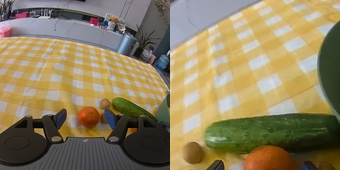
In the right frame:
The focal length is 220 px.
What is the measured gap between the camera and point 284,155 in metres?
0.172

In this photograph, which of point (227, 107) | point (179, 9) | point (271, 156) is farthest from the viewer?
point (179, 9)

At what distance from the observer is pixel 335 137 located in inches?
6.95

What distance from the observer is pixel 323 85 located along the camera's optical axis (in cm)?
14.7

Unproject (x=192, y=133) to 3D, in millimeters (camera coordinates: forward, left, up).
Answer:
(290, 86, -65)

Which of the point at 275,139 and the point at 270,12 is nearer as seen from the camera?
the point at 275,139

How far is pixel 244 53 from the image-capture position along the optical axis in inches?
14.71

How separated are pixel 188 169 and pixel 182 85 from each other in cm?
18.3

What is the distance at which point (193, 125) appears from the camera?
0.301 metres

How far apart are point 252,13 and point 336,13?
0.200 m

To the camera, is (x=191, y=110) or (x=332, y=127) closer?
(x=332, y=127)

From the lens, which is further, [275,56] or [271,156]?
[275,56]

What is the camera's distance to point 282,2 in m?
0.466

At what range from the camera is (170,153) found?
281 mm

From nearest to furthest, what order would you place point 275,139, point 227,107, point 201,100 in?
point 275,139, point 227,107, point 201,100

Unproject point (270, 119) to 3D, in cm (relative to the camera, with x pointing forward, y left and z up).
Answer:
(20.4, -1.4, -3.3)

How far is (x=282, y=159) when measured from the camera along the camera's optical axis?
0.554ft

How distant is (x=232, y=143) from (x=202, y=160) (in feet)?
0.206

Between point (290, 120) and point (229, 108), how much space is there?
0.117 metres

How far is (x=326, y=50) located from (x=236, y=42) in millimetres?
260

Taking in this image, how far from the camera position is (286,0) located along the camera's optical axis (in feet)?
1.529

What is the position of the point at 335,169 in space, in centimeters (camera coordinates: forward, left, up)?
(16.7, -6.8, -7.1)

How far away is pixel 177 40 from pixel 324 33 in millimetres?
1532
